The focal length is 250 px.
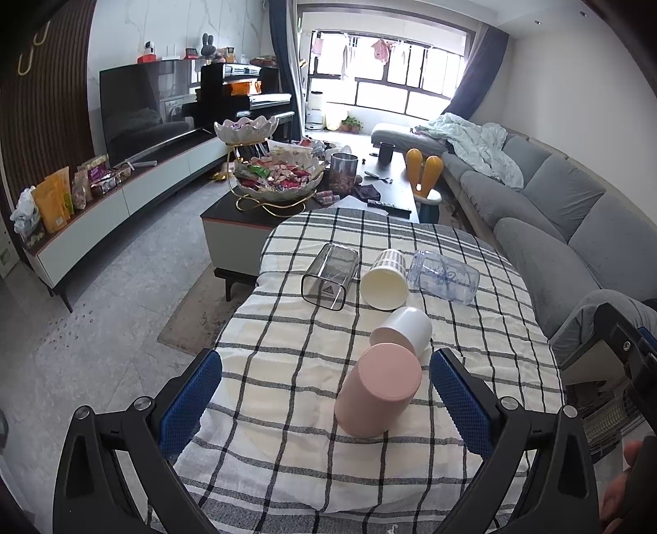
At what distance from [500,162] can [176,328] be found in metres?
2.486

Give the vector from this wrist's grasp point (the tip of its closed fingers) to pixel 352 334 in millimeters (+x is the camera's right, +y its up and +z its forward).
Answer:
(38, -43, 218)

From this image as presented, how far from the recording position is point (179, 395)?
0.068m

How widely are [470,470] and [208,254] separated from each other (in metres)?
1.328

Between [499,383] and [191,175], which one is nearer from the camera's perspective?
[499,383]

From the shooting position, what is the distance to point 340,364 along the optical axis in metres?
0.311

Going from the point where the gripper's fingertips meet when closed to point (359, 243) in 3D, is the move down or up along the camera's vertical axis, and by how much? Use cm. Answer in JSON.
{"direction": "up", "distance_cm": 10.7}

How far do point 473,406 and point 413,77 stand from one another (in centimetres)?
503.0

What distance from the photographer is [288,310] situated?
0.367m

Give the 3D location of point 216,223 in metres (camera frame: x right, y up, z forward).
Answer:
(-0.339, 0.172, 0.718)

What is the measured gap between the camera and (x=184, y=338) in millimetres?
837

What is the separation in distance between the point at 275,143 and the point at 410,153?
823 mm

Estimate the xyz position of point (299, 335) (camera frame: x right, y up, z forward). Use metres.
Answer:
(-0.036, -0.077, 0.338)

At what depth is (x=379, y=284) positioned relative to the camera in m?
0.365

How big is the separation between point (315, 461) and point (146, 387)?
2.593 feet

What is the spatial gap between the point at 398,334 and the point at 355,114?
15.743ft

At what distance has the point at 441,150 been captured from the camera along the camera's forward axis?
2028mm

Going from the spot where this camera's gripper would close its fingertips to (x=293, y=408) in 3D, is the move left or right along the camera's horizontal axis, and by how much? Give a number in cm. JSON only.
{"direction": "left", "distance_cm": 3.7}

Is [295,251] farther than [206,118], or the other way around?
[206,118]

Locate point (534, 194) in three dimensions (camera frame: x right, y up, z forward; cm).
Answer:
(155.1, 63.5, 132.6)

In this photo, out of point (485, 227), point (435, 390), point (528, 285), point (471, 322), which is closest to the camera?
point (435, 390)

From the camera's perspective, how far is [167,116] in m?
1.506

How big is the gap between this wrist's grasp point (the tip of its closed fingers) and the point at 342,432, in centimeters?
17.9

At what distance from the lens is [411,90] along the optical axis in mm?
3412

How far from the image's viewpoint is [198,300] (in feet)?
3.218

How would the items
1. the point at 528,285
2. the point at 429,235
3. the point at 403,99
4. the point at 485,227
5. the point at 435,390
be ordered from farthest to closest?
the point at 403,99 → the point at 485,227 → the point at 528,285 → the point at 429,235 → the point at 435,390
